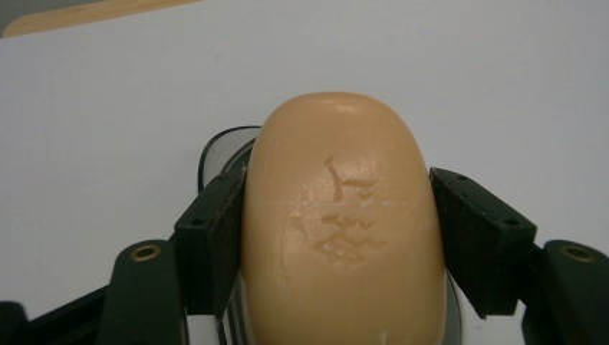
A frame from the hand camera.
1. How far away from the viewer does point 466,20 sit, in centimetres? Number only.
26.9
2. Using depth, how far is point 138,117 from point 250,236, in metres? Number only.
0.189
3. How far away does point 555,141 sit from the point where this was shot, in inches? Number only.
7.9
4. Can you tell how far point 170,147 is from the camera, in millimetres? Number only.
208
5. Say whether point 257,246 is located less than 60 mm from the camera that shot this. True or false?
False
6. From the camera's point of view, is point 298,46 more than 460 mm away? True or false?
False
